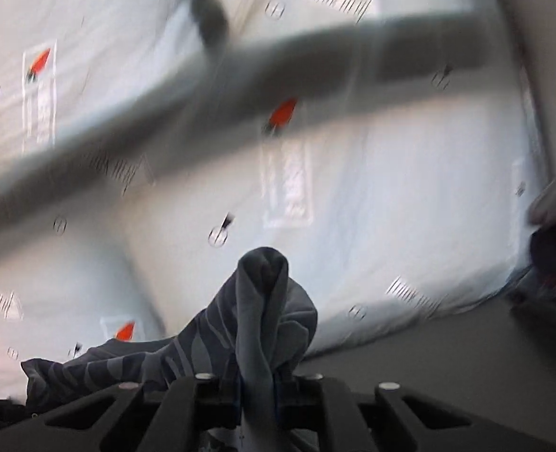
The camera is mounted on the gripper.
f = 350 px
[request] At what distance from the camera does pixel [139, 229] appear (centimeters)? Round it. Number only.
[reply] 59
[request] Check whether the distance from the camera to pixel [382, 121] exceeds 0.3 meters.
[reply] Yes.
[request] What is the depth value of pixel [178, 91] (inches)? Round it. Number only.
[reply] 22
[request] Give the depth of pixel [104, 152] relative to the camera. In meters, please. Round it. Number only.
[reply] 0.56
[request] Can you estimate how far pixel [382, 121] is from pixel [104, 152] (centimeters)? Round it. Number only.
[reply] 48
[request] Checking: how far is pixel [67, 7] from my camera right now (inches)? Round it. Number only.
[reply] 20
